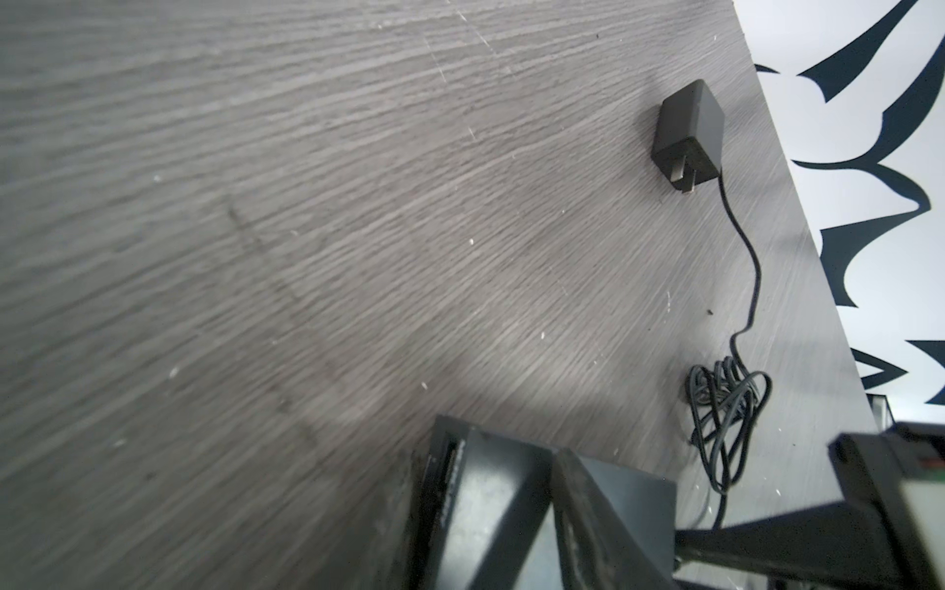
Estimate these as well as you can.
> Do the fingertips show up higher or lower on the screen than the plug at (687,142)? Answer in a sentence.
The fingertips are lower in the picture.
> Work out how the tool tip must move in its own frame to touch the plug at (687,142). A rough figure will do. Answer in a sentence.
Head 0.12 meters to the right, 0.07 meters up and 0.14 meters forward.
